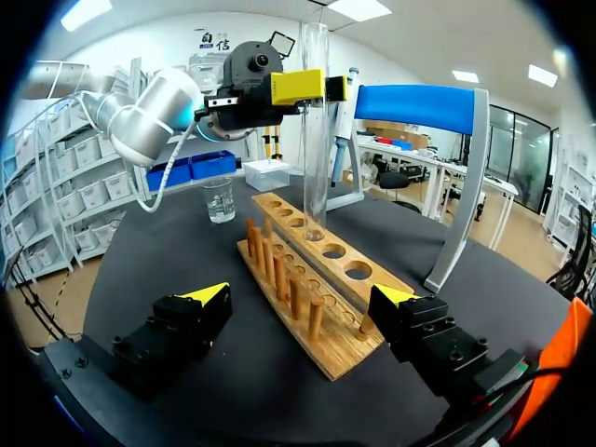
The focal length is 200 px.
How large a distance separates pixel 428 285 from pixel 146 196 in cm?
195.8

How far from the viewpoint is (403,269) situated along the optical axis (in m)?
0.25

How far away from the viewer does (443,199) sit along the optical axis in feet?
7.32

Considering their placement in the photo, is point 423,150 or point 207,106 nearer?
point 207,106

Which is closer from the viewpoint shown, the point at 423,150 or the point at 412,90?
the point at 412,90

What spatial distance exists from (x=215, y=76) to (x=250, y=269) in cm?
184.6

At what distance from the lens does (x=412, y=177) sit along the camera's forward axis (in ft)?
10.27

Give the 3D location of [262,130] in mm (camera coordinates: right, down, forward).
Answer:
(-373, -818, 1698)

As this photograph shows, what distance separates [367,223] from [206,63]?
1.87m

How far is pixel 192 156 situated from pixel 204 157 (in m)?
0.16

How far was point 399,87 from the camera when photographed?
9.01 inches

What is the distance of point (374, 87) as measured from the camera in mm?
267

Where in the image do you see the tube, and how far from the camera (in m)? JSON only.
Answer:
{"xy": [316, 130], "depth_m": 0.138}

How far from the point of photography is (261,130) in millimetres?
1698

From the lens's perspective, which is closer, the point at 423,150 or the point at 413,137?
the point at 423,150

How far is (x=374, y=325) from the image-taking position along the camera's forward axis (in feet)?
0.44

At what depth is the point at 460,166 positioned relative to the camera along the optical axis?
54.18 inches

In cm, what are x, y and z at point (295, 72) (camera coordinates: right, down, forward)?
(-0.4, -10.1, 10.9)

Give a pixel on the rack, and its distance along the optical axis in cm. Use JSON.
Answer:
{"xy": [307, 280], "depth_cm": 22.7}

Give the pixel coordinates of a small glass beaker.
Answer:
(221, 199)

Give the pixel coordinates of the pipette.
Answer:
(345,103)
